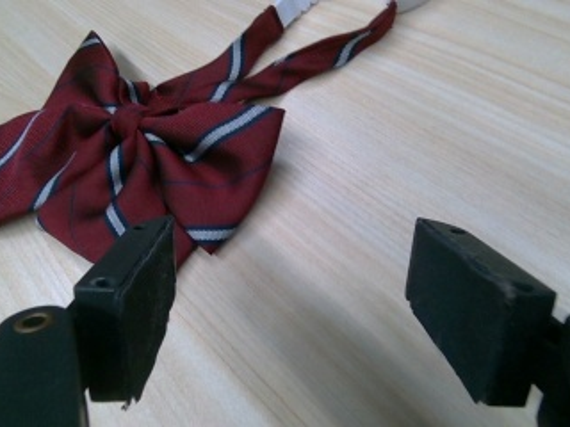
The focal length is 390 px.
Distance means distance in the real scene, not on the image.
How far is the point at x=504, y=298 located from the point at x=125, y=61?

7.8 inches

What distance separates the point at x=303, y=225 from the point at x=13, y=246?

5.0 inches

For this photo, is the point at x=125, y=61 or the point at x=303, y=225 closer to the camera?

The point at x=303, y=225

For the point at x=504, y=298 and the point at x=13, y=246, which is farther from the camera?

The point at x=13, y=246

Kindly provide the distance between the point at x=560, y=139 and the point at x=34, y=303.

8.1 inches

